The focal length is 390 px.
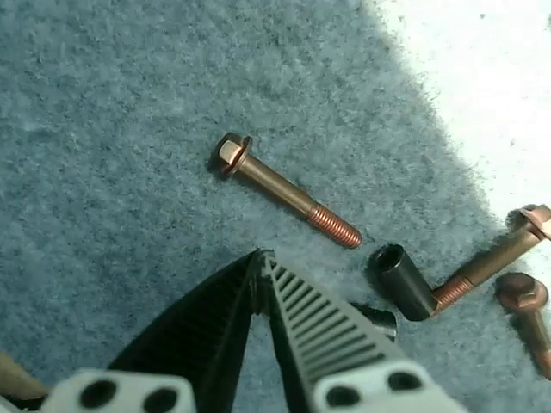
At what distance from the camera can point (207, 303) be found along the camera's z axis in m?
0.103

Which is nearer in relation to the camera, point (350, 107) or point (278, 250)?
point (350, 107)

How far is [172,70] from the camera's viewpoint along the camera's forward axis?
0.149 meters

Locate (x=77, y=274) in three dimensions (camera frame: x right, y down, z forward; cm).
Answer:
(-9.2, 3.2, 18.2)

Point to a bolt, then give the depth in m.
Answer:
[284,190], 0.158 m

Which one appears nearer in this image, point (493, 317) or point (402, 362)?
point (402, 362)

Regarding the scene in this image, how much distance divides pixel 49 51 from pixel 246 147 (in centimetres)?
8.2

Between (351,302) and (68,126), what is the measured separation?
14.8 centimetres

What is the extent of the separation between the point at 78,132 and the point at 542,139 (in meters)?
0.191

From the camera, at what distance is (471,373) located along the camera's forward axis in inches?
8.23

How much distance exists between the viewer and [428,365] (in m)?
0.206

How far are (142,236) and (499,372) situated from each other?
199 millimetres

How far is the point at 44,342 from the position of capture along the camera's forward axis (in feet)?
0.644

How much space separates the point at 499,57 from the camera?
15.0 cm

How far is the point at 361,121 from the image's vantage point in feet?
0.518

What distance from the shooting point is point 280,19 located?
5.64 inches

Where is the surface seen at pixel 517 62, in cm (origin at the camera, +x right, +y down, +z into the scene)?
(9.4, -5.6, 15.1)

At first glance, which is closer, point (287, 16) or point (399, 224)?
point (287, 16)
